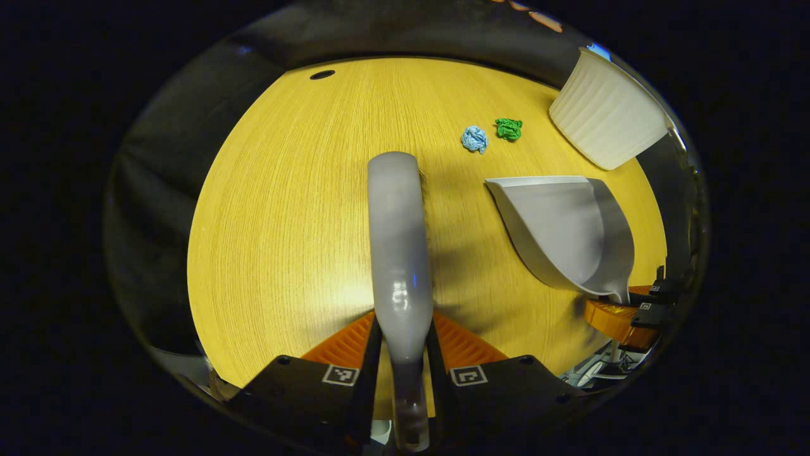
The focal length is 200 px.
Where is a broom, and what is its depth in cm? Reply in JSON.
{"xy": [398, 234], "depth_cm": 12.0}
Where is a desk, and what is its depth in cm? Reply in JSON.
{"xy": [285, 209], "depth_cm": 17.3}
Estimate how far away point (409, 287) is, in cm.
11.4
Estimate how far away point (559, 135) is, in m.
0.24
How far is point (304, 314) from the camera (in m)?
0.15
